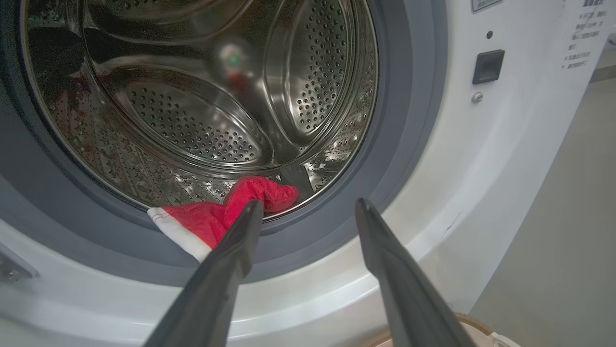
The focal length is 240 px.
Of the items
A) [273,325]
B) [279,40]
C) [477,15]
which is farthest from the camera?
[279,40]

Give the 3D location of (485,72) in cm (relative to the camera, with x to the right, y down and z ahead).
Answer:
(13.5, -7.3, 16.9)

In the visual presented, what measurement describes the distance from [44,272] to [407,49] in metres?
0.331

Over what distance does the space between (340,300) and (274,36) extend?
1.344 ft

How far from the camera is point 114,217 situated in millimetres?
224

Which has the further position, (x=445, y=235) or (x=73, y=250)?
(x=445, y=235)

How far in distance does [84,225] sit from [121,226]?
0.109 feet

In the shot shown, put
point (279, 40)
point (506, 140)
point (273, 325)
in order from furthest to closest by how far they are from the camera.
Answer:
1. point (279, 40)
2. point (273, 325)
3. point (506, 140)

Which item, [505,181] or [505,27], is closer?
[505,27]

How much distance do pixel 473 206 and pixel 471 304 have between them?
0.305 m

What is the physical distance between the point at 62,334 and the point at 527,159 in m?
0.474

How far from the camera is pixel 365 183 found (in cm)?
23.2

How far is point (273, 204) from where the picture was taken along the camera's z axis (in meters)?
0.284

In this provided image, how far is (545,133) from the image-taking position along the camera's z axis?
7.65 inches

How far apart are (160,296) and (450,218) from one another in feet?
1.013

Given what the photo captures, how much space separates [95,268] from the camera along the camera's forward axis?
19.6 cm

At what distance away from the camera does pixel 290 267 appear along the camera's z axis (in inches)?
9.93

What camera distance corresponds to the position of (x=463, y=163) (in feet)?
0.712

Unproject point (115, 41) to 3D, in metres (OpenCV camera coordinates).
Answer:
(-0.295, -0.201, 0.350)

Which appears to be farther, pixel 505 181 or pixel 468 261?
pixel 468 261

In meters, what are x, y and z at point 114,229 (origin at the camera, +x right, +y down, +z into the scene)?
(-0.179, 0.055, 0.215)

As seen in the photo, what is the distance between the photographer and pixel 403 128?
0.182m

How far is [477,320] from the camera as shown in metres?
0.319
